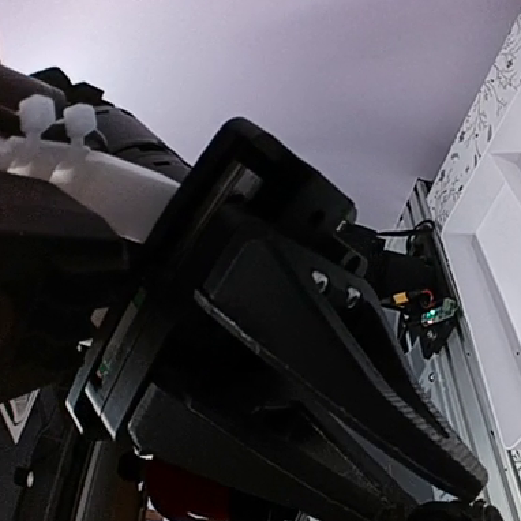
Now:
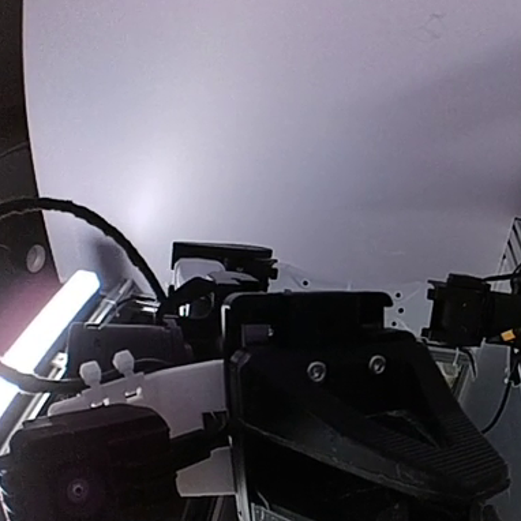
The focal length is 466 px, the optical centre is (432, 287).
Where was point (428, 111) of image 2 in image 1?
[345, 53]
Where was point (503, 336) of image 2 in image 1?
[395, 298]
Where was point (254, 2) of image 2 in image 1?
out of view
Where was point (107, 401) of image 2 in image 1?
moved
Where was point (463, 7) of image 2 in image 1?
out of view
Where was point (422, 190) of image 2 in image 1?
[324, 137]
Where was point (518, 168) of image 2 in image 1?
[430, 127]
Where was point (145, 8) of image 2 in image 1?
out of view
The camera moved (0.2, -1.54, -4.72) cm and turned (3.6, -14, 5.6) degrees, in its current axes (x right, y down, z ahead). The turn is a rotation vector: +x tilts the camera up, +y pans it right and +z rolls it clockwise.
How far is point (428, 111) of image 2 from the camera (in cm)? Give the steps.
In image 1: (345, 53)
Lens distortion: too large to triangulate
Depth ~ 66.3 cm
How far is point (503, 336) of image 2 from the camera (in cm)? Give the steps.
In image 1: (395, 298)
Lens distortion: small
Without the rotation = (395, 298) rotated by (-3.6, 14, -5.6) degrees = (512, 326)
Disparity in y = 326 - 336 = -10 px
Pixels from centre = 326 - 287 = 39 px
Depth = (focal length * move down - pixels from centre * move ahead) / disparity = (466 * (-1.54) - 39 * (-4.72)) / (-10) = (-717.64 - (-184.08)) / (-10) = -533.56 / (-10) = 53.4 cm
